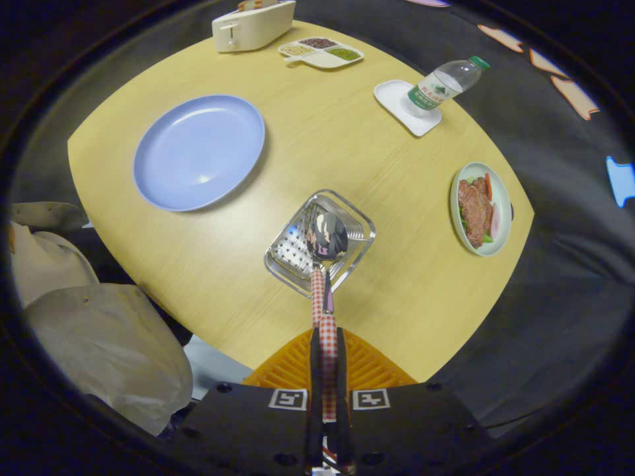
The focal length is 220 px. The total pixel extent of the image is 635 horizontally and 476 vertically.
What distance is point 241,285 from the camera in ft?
0.950

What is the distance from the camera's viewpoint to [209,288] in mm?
283

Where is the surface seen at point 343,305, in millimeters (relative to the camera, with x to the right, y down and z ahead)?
(39, 117, 311)

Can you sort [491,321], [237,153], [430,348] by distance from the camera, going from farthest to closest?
[491,321] → [430,348] → [237,153]

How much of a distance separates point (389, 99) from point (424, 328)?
500 millimetres

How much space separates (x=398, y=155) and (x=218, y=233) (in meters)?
0.312

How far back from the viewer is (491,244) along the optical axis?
33.4 centimetres

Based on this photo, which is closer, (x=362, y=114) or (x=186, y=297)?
(x=186, y=297)

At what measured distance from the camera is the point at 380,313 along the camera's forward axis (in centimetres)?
32.0

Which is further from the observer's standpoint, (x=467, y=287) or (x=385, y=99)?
(x=467, y=287)

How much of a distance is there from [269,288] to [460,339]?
425 mm

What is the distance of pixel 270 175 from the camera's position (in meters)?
0.290

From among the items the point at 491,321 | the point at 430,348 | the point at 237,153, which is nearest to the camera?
the point at 237,153

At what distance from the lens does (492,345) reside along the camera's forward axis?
0.344 m

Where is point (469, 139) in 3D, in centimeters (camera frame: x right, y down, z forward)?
(32.7, -25.8, 34.1)

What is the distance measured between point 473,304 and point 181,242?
1.829 feet

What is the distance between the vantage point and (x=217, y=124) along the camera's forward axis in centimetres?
26.5

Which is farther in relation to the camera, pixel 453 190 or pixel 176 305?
pixel 453 190

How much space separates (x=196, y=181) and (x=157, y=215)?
0.290ft

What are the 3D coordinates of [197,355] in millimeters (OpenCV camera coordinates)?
(-727, 775, 948)

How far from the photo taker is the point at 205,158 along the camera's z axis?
0.269 meters

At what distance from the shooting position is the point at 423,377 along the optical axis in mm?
342

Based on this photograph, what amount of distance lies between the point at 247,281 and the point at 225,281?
3.4 cm
